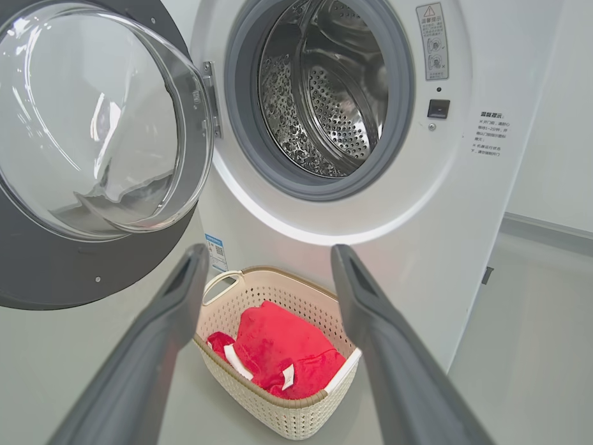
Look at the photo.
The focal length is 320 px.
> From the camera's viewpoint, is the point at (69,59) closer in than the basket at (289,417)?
Yes.
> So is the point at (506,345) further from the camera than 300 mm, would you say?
Yes.
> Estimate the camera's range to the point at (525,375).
58.0 cm.
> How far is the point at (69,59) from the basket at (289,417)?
50.1 cm.
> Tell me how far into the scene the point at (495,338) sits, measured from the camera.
65.7 cm.
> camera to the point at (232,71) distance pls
53.1 cm.
